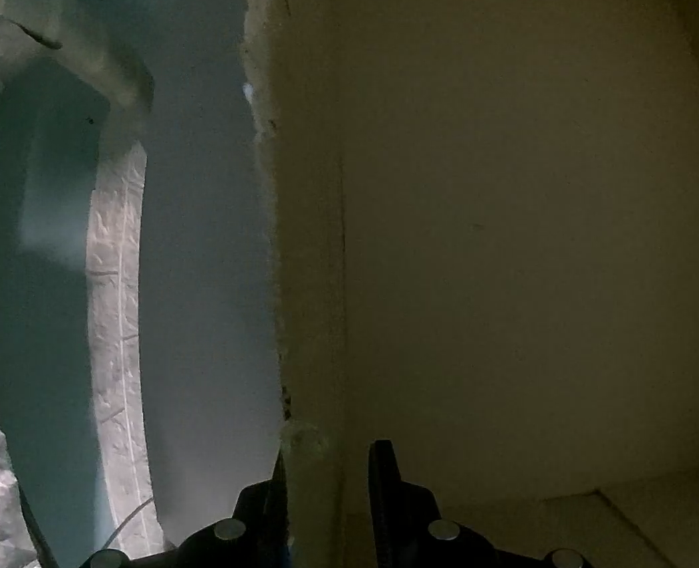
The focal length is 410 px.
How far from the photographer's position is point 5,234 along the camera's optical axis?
275mm

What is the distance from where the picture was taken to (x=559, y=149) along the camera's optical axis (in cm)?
15.0

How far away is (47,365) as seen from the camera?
0.345 metres

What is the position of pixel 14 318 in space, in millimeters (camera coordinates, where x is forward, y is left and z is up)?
(291, 316, -19)

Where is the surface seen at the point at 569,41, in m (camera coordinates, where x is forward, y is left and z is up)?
(0.148, -0.103, 0.119)

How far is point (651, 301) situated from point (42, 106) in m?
0.512

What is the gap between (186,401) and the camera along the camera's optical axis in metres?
0.157

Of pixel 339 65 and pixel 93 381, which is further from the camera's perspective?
pixel 93 381

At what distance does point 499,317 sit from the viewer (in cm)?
15.2

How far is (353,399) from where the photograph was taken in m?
0.155

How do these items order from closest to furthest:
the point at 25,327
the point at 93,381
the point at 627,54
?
the point at 627,54, the point at 25,327, the point at 93,381

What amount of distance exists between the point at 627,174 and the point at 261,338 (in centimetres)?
17.5

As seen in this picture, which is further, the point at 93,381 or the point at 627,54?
the point at 93,381

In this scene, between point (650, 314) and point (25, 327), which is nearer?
point (650, 314)

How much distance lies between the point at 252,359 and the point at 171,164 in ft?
0.296

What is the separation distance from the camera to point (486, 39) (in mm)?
150

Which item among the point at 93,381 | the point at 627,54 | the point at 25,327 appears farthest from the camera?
the point at 93,381

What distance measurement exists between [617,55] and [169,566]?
256 millimetres

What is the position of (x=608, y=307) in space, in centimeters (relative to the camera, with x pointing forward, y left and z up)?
(15.0, -11.1, -0.6)

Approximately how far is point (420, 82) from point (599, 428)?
165mm

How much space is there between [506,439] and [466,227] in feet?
0.287

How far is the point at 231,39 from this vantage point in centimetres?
15.8

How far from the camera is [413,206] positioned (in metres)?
0.153
